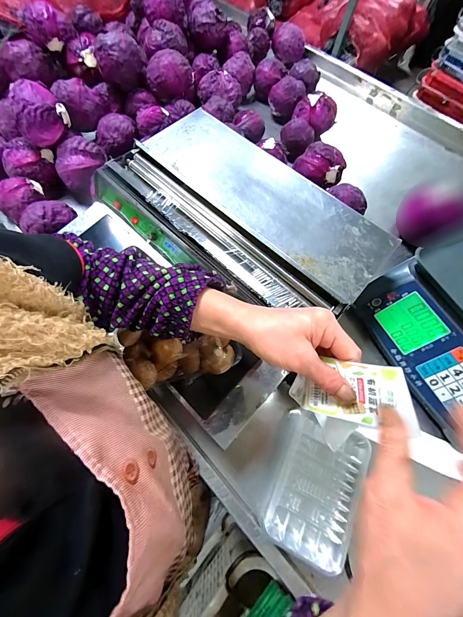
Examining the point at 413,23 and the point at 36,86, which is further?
the point at 413,23

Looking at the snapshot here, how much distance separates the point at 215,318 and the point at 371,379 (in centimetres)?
14.9

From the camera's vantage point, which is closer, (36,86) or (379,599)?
(379,599)

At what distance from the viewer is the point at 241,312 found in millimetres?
275

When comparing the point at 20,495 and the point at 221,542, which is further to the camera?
the point at 221,542

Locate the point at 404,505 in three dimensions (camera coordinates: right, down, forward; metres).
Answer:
(0.108, 0.122, 0.191)

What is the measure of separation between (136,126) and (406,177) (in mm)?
732

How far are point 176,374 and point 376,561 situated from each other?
0.970 feet

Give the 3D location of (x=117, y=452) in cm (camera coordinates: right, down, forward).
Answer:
(-8.6, 10.7, 21.8)

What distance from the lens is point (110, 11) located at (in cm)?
81.9

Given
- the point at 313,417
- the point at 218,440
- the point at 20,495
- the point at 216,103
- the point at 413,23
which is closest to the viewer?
the point at 20,495

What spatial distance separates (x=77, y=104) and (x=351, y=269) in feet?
2.25

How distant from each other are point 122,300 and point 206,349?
0.472 ft

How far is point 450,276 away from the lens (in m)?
0.49

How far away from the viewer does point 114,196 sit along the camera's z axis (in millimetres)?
496

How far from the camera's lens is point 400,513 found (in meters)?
0.19

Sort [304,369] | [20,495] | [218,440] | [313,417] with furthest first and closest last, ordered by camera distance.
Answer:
1. [313,417]
2. [218,440]
3. [304,369]
4. [20,495]

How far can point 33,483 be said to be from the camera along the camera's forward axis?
0.18 m

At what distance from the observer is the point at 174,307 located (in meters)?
0.28

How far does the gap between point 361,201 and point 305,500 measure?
56.5 cm

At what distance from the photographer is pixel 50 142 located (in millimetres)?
563

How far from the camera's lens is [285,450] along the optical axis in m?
0.47

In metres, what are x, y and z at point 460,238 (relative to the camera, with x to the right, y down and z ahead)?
(0.428, -0.136, 0.522)
